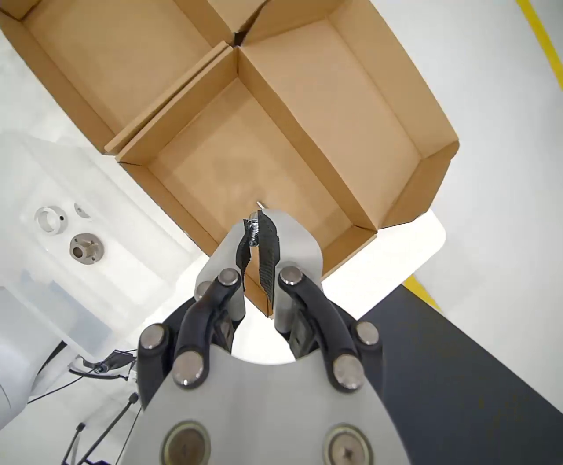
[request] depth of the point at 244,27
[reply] 9.8 inches or so.
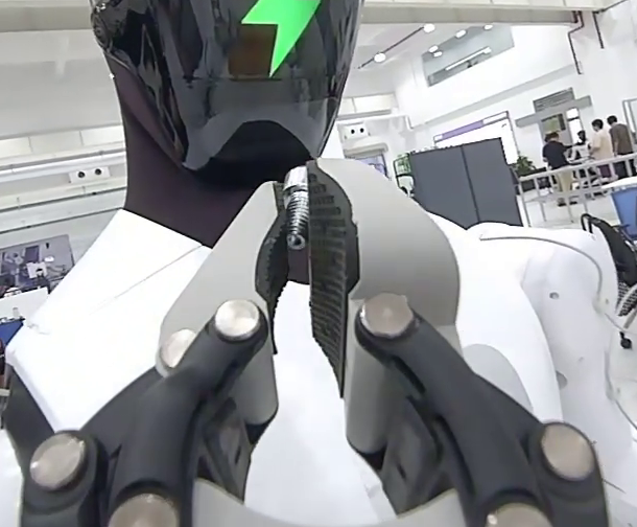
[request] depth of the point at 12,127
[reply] 220.7 inches or so.
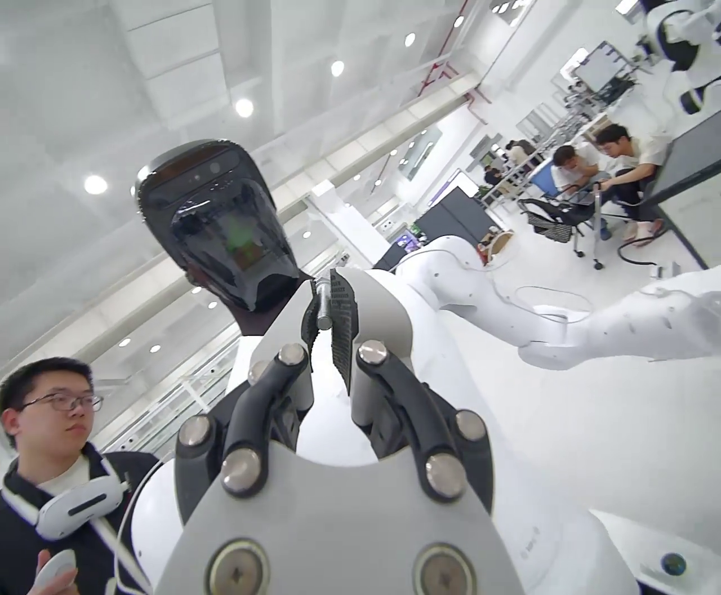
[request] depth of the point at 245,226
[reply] 13.2 inches or so.
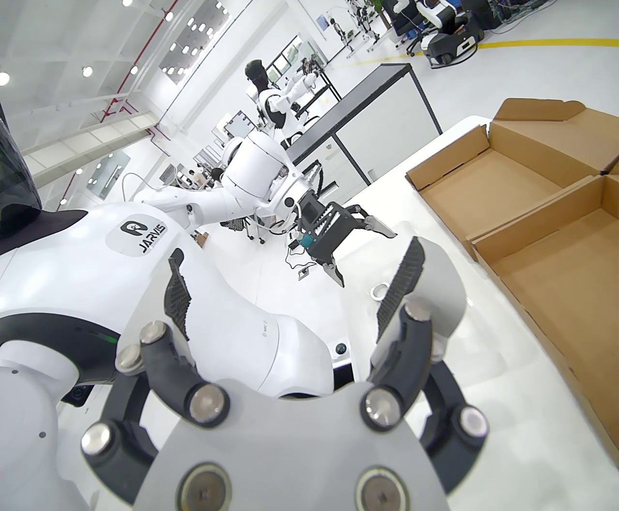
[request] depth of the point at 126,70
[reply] 188.4 inches or so.
